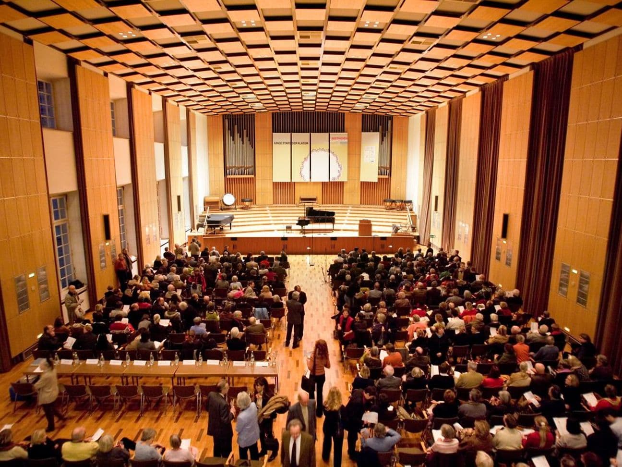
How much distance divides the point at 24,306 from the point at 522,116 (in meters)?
14.3

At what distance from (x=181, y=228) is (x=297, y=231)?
19.2ft

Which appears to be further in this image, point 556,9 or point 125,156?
point 125,156

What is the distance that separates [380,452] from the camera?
5.34 m

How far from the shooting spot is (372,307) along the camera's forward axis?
11.5m

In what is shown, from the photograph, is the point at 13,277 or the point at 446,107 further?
the point at 446,107

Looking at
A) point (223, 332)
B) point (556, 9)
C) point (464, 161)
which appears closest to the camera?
point (556, 9)

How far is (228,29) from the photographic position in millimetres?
11094

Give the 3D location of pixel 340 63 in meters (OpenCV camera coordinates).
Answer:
(0.99, -5.72, 14.53)

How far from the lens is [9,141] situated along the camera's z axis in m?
9.31

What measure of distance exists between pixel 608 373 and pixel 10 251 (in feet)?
38.8

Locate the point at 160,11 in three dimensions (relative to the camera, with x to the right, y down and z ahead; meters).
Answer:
(-3.34, -4.92, 9.59)

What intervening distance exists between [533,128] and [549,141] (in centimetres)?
98

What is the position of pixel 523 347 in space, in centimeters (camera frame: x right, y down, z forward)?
(400, 214, 812)

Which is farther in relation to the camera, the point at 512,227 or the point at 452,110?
the point at 452,110

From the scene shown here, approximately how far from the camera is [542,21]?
905 centimetres

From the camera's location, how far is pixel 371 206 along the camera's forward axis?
28109mm

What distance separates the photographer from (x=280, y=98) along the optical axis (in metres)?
21.9

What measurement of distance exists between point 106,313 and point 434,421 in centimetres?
788

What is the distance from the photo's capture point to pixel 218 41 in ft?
39.5

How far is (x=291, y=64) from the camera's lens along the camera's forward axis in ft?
48.9

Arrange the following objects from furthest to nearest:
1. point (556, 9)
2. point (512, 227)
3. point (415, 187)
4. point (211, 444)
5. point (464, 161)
point (415, 187), point (464, 161), point (512, 227), point (556, 9), point (211, 444)

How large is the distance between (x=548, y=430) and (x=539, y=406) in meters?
0.86
